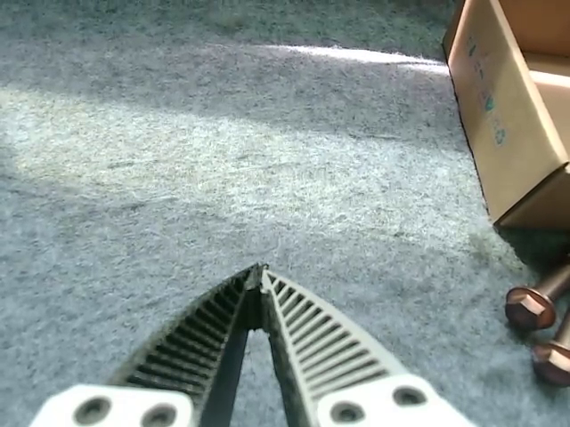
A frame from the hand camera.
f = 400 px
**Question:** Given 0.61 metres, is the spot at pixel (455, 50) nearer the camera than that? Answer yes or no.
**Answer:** yes

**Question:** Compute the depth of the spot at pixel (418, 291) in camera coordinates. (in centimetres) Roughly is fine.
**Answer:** 18 centimetres

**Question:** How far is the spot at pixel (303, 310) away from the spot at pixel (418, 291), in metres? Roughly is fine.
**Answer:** 0.09 metres

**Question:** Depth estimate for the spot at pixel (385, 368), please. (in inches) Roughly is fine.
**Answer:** 3 inches

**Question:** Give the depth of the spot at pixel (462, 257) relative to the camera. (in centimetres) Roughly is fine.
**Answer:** 19 centimetres

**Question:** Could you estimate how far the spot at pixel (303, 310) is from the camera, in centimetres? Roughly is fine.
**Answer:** 11 centimetres

